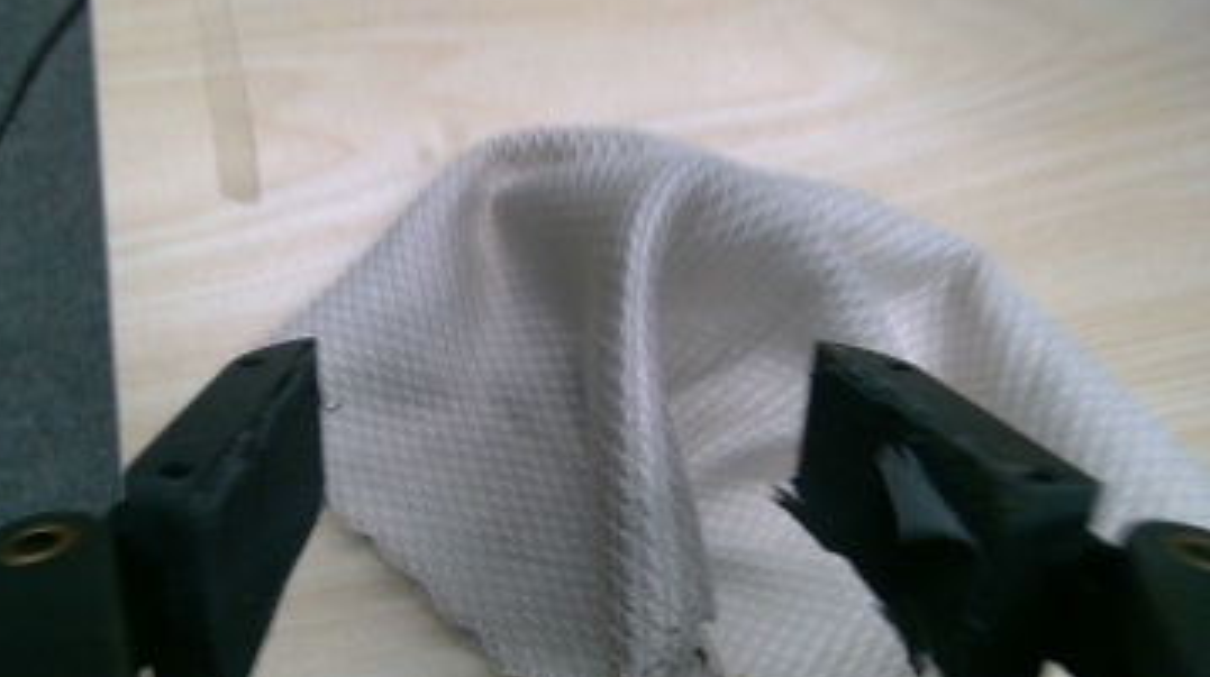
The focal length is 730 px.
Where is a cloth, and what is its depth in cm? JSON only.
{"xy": [645, 446], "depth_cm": 9.9}
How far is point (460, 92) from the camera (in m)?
0.18
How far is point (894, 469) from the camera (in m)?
0.08
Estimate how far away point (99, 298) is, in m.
0.82
